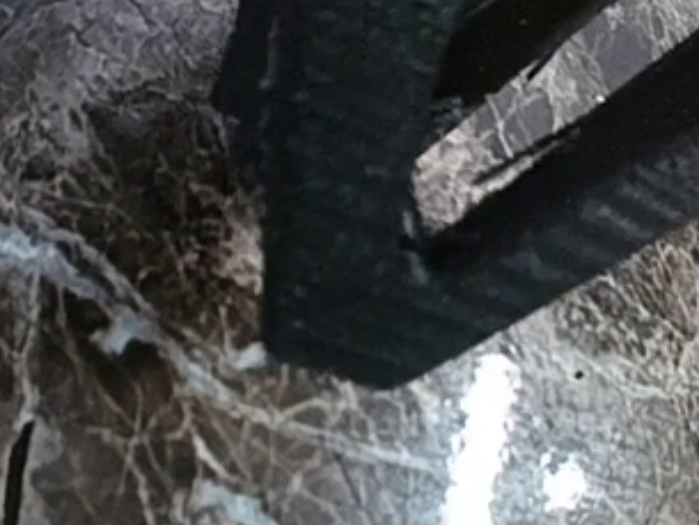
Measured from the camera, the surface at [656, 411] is 12.7 centimetres away.
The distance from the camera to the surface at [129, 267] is 10.7 centimetres.
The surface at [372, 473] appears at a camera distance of 10.8 centimetres.
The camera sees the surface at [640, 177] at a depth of 5.6 centimetres.
